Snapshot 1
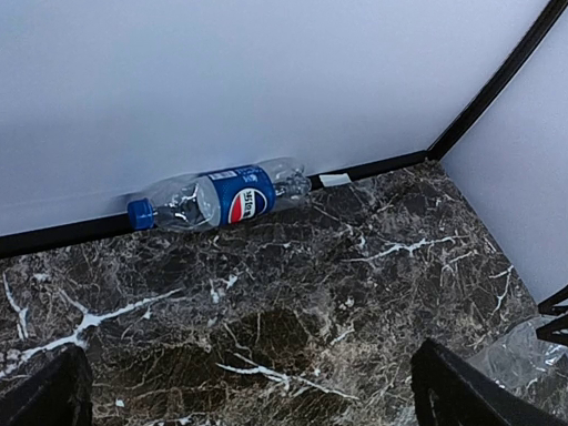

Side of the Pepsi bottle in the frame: left.
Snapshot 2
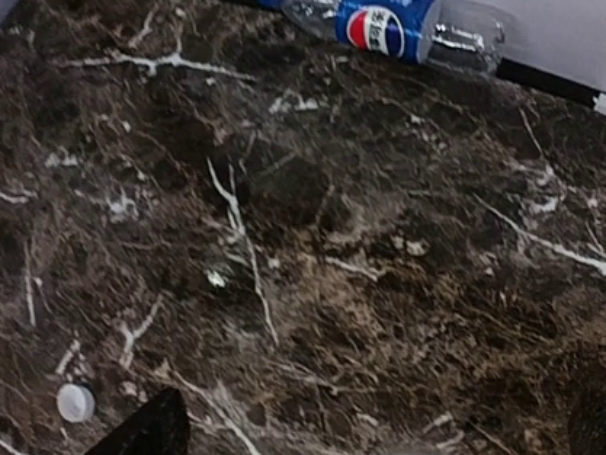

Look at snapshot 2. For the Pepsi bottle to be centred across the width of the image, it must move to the left.
